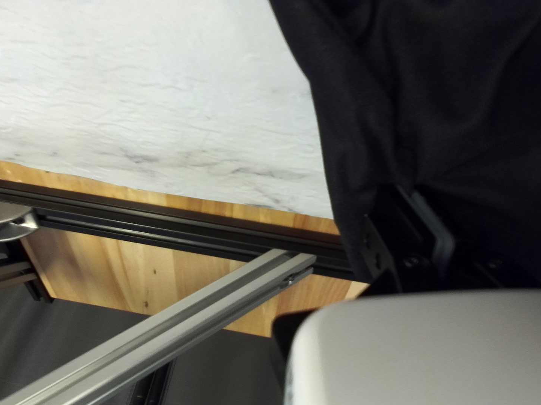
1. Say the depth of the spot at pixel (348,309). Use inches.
It's about 3.1 inches away.
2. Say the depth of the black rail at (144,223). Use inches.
It's about 10.0 inches away.
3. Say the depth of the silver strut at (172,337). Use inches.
It's about 8.0 inches away.
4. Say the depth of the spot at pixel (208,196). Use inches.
It's about 9.5 inches away.
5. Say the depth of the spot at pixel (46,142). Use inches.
It's about 8.8 inches away.
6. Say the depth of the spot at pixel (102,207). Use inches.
It's about 10.3 inches away.
